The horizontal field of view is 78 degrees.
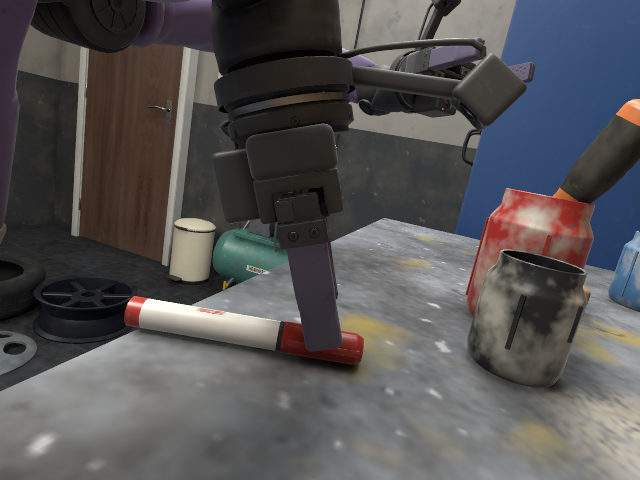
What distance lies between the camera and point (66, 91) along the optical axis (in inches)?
116.08

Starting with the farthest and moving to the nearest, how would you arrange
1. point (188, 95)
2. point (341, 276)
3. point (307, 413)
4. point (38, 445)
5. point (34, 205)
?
point (34, 205)
point (188, 95)
point (341, 276)
point (307, 413)
point (38, 445)

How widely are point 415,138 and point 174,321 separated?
2095 millimetres

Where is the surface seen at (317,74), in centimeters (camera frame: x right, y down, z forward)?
(-0.1, -7.1, 17.0)

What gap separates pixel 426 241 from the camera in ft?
2.27

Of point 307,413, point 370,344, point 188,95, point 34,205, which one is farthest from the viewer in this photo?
point 34,205

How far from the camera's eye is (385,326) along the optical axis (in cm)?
29.5

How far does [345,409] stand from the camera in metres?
0.19

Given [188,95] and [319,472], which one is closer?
[319,472]

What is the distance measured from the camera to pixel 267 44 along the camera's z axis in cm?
16.8

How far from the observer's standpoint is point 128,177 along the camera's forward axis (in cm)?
272.4

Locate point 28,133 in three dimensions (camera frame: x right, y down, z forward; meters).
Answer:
(-2.098, -0.767, 2.845)

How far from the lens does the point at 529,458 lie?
179 millimetres

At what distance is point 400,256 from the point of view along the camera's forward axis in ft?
1.76

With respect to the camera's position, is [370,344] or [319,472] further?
[370,344]

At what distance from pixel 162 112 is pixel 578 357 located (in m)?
2.71

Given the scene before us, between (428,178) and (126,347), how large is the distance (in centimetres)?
208.9

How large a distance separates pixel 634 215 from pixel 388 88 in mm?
931

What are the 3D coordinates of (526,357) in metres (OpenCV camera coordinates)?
(0.124, 0.071, 0.237)

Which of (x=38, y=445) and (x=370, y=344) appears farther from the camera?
(x=370, y=344)

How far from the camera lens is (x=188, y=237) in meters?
2.37

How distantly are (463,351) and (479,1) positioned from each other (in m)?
2.19

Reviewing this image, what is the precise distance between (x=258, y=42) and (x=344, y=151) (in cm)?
216.0
